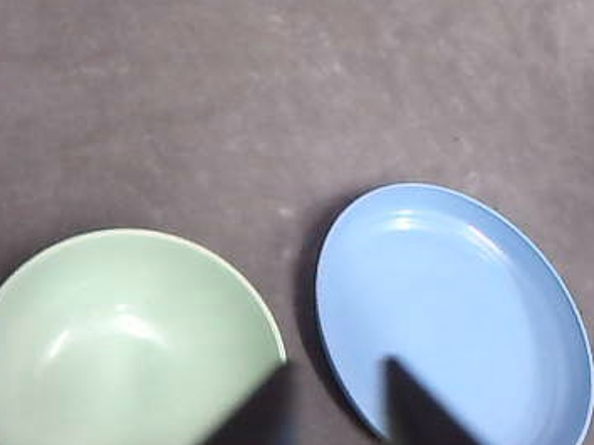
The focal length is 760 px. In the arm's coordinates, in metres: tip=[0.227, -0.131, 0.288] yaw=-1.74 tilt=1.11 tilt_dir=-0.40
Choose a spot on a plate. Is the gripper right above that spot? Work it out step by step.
Plate: pixel (453, 328)
Going straight down, the gripper lands: below the image
Error right in the image ≈ 0.195 m
Error up in the image ≈ 0.198 m
Image right, in the arm's axes = (cos(yaw), sin(yaw)) = (cos(-1.74), sin(-1.74)) = (-0.168, -0.986)
Image up, in the arm's axes = (-sin(yaw), cos(yaw)) = (0.986, -0.168)
Move = error right × image right + error up × image up = 0.195 × (-0.168, -0.986) + 0.198 × (0.986, -0.168) = (0.162, -0.226) m
New position = tip + move = (0.227, -0.131) + (0.162, -0.226) = (0.389, -0.357) m
Distance to move = √(0.162² + (-0.226)²) = 0.278 m
Lined up (within 0.02 m)? 0.278 ≥ 0.02, so no
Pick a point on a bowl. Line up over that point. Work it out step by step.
Bowl: pixel (123, 366)
Going straight down, the gripper lands: below the image
Error right in the image ≈ -0.005 m
Error up in the image ≈ 0.127 m
Image right, in the arm's axes = (cos(yaw), sin(yaw)) = (cos(-1.74), sin(-1.74)) = (-0.168, -0.986)
Image up, in the arm's axes = (-sin(yaw), cos(yaw)) = (0.986, -0.168)
Move = error right × image right + error up × image up = -0.005 × (-0.168, -0.986) + 0.127 × (0.986, -0.168) = (0.126, -0.016) m
New position = tip + move = (0.227, -0.131) + (0.126, -0.016) = (0.353, -0.147) m
Distance to move = √(0.126² + (-0.016)²) = 0.127 m
Lined up already (within 0.02 m)? 0.127 ≥ 0.02, so no
